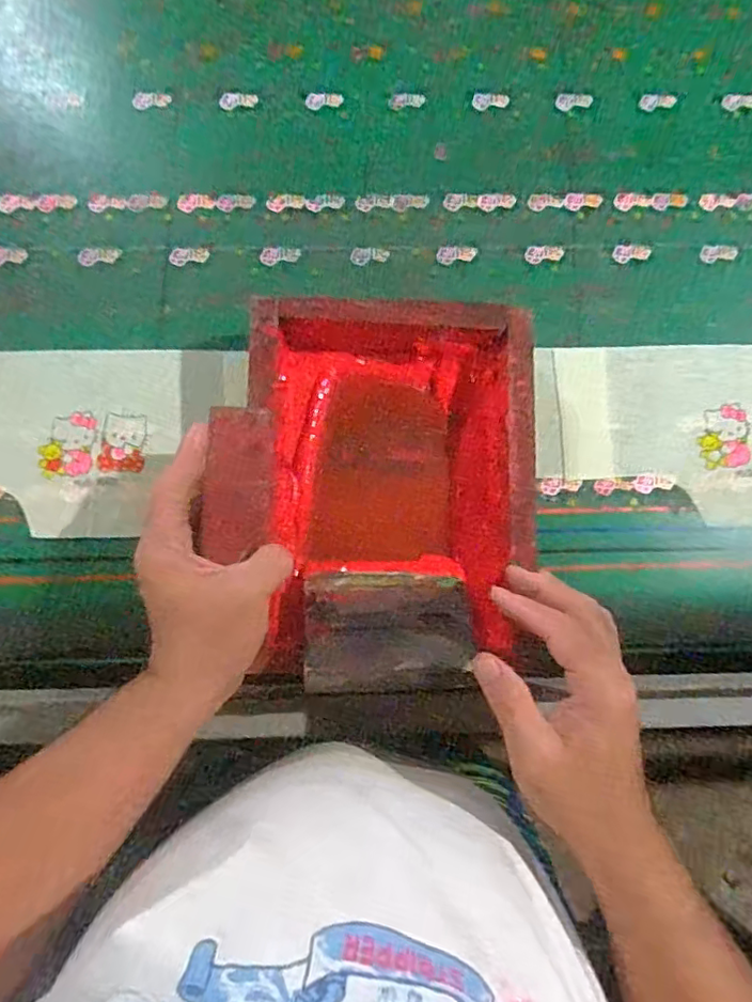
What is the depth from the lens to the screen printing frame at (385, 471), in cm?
44.1
